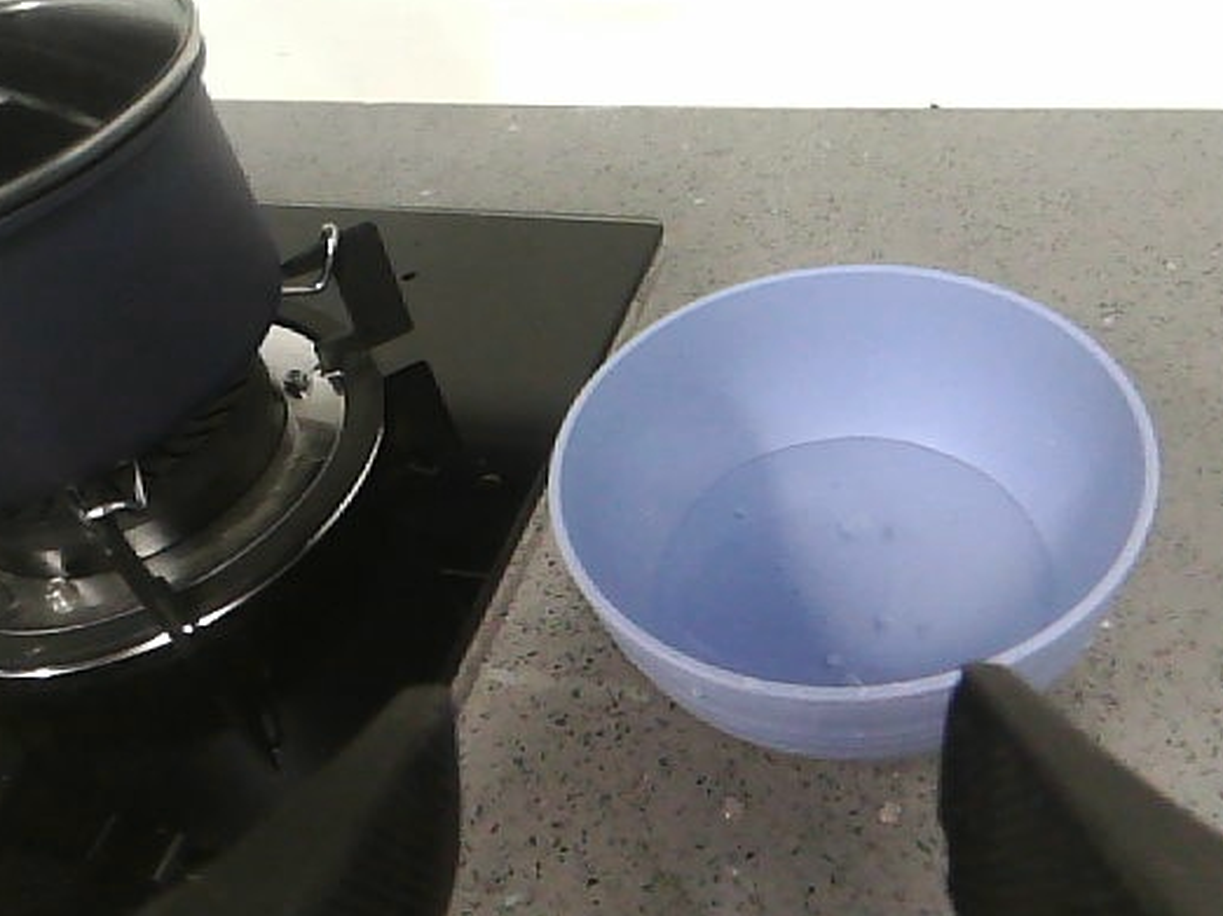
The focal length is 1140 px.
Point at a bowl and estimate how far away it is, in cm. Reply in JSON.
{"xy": [849, 483], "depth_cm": 34.9}
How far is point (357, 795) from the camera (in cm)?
8.8
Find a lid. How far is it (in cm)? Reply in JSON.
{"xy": [64, 50], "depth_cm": 34.9}
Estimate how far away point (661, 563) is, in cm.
33.6
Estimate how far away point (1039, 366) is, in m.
0.309
